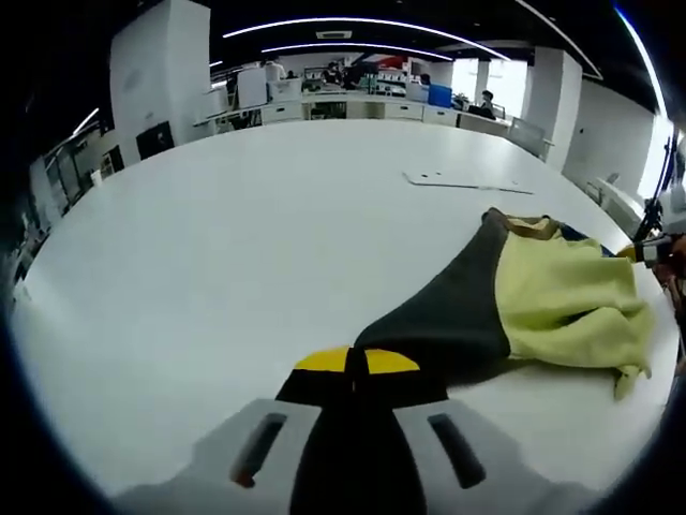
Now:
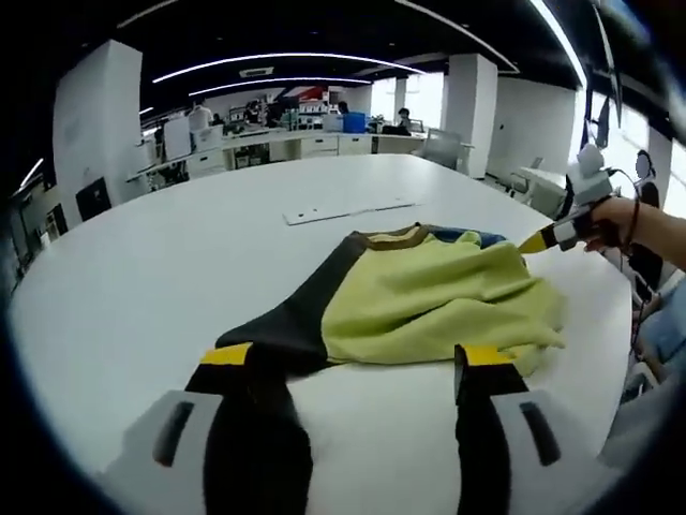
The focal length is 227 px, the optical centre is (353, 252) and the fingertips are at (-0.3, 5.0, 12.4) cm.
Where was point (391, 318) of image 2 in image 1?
[559, 314]
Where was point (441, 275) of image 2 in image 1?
[586, 276]
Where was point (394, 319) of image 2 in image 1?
[561, 316]
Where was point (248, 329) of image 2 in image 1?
[415, 312]
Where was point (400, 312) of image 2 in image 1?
[564, 311]
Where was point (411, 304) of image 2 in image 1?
[570, 303]
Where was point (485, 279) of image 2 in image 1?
[616, 289]
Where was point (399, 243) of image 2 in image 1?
[534, 232]
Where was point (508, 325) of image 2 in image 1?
[629, 342]
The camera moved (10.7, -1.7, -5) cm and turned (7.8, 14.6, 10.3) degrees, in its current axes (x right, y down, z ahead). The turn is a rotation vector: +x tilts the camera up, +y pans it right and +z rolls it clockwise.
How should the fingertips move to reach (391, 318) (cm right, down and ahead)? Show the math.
Match in image 1: (559, 314)
Lens distortion: too large to triangulate
Estimated depth ≈ 21.3 cm
Right of the camera ≈ 3.7 cm
Down from the camera ≈ 6.4 cm
Offset = (right, down, depth) - fingertips = (3.7, 6.4, 21.3) - (-0.3, 5.0, 12.4) = (4.0, 1.4, 8.9) cm
Is that point where the fingertips would close? no
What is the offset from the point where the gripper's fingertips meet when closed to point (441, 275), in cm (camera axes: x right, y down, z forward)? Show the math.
Match in image 1: (586, 276)
Lens distortion: too large to triangulate
Estimated depth ≈ 24.4 cm
Right of the camera ≈ 9.9 cm
Down from the camera ≈ 2.5 cm
Offset = (right, down, depth) - fingertips = (9.9, 2.5, 24.4) - (-0.3, 5.0, 12.4) = (10.2, -2.5, 12.0) cm
Is that point where the fingertips would close? no
